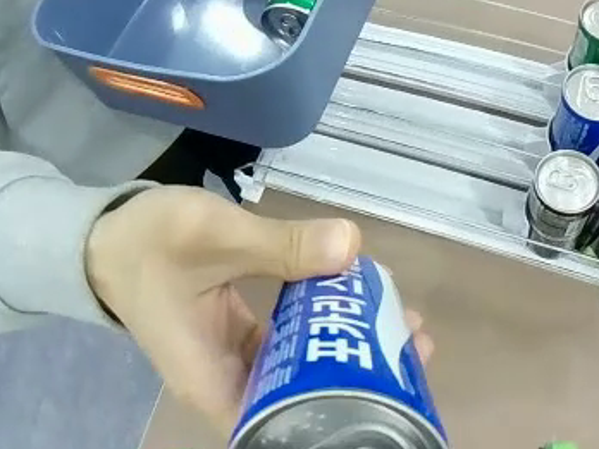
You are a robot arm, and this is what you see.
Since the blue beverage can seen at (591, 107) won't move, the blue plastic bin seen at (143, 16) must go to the right in the image to meet it.
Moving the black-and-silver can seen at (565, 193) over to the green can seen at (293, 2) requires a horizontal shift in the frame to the left.
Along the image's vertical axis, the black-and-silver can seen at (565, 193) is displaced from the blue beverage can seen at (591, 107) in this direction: down.
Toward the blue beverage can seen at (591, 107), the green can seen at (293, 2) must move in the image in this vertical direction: down.
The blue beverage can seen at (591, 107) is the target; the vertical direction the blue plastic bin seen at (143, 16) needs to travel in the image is down.
